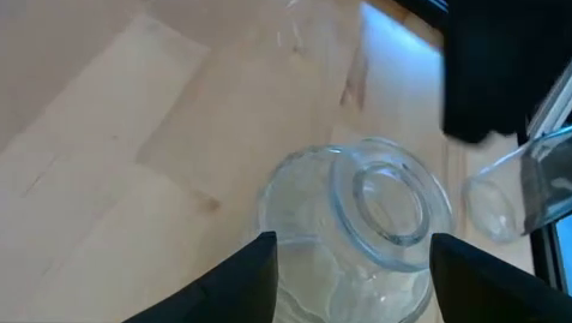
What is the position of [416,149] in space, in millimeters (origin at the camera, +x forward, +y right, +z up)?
(299, 103, 9)

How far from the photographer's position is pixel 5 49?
20.7 cm

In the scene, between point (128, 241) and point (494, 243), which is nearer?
point (128, 241)

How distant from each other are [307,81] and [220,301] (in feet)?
0.78

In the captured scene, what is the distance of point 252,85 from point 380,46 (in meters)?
0.15

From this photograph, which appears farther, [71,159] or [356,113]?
[356,113]

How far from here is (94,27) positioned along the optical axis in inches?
9.28

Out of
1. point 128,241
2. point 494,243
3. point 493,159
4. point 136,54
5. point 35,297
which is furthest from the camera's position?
point 493,159

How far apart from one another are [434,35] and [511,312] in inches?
15.92

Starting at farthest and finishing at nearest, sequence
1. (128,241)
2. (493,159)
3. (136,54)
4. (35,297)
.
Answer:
(493,159) > (136,54) > (128,241) > (35,297)

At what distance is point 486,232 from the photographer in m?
0.28

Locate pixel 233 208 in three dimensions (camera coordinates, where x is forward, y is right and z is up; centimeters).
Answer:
(20.8, -2.8, -2.5)

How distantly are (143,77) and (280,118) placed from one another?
8.4 cm

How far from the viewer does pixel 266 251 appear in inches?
3.53

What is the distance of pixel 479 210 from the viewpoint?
0.29 meters

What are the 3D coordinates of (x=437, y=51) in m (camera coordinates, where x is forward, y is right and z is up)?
(0.397, 0.158, 0.115)

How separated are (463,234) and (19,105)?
27.6 cm

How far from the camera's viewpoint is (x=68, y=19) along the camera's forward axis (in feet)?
0.76

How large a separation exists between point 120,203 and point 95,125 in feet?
0.15

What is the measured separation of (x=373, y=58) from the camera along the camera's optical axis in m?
0.34

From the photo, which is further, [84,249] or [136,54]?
[136,54]

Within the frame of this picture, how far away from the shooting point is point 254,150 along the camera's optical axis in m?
0.23

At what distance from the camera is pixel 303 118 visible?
0.27m
